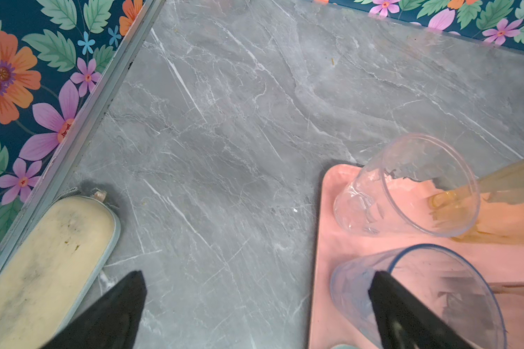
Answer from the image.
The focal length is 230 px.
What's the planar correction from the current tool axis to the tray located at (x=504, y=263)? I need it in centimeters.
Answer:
right: 32.7 cm; down: 18.1 cm
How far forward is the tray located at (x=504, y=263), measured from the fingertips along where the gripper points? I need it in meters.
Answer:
0.154 m
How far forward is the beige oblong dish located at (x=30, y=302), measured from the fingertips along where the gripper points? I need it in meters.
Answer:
0.071 m
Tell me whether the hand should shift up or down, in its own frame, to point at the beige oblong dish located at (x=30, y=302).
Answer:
down
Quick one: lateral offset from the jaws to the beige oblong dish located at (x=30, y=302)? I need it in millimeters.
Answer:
left: 214 mm
